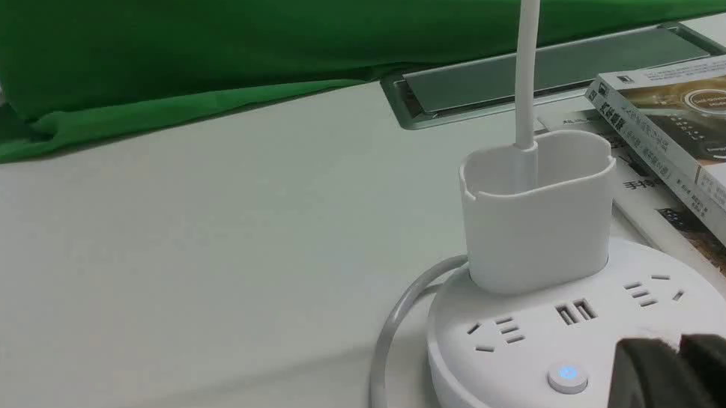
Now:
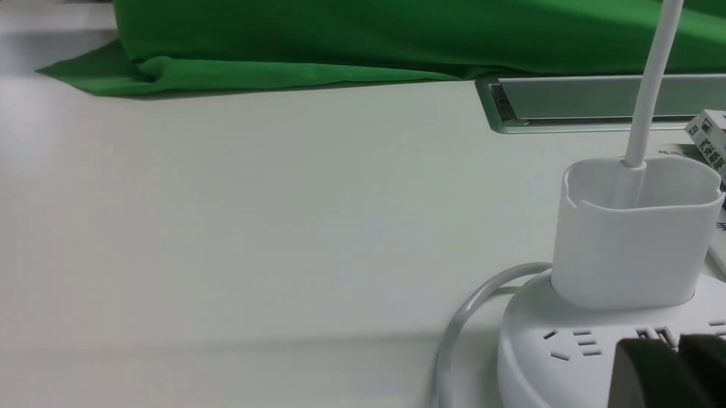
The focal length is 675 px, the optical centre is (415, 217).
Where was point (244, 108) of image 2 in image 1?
[149, 150]
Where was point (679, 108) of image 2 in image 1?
[580, 74]
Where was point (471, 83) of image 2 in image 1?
[377, 84]
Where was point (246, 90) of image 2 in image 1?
[149, 131]
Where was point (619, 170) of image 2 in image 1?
[513, 154]
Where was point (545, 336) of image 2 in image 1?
[469, 331]
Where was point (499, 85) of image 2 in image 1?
[404, 81]
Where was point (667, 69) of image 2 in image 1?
[565, 37]
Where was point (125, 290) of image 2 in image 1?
[44, 365]
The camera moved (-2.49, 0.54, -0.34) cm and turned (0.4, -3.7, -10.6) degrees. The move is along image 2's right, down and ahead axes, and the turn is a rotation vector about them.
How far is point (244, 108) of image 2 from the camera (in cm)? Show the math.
Match in image 1: (149, 150)
Lens distortion: small
With the camera's turn undone = (149, 150) rotated by (-0.4, 3.7, 10.6) degrees = (214, 113)
Parallax in x = 214 - 244 = -30 px
Pixels from centre = 214 - 415 = -201 px
Depth = (focal length · move right - pixels from centre · move ahead) / parallax = (675 · (-2.49) - (-201) · (-0.34)) / (-30) = (-1680.75 - 68.34) / (-30) = -1749.09 / (-30) = 58.3 cm
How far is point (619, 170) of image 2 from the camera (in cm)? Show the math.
Match in image 1: (513, 154)
Lens distortion: small
With the camera's turn undone = (513, 154) rotated by (-0.4, 3.7, 10.6) degrees = (567, 181)
Parallax in x = 567 - 619 = -52 px
Pixels from centre = 567 - 415 = 152 px
Depth = (focal length · move right - pixels from centre · move ahead) / parallax = (675 · (-2.49) - 152 · (-0.34)) / (-52) = (-1680.75 - (-51.68)) / (-52) = -1629.07 / (-52) = 31.3 cm
